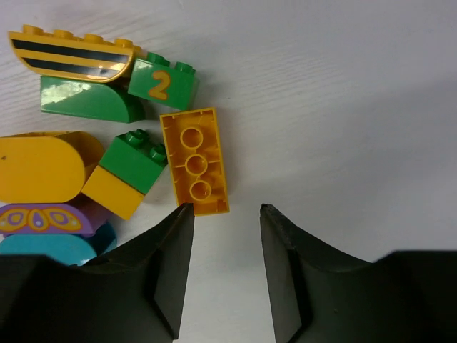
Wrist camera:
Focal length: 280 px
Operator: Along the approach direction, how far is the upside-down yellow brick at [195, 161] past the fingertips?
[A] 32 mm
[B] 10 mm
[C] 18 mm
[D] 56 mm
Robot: A
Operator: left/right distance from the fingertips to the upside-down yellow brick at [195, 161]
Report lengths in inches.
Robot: left by 0.7 in
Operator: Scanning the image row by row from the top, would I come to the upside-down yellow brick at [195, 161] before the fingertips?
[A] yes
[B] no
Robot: A
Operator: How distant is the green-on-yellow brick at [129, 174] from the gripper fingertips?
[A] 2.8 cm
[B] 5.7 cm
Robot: B
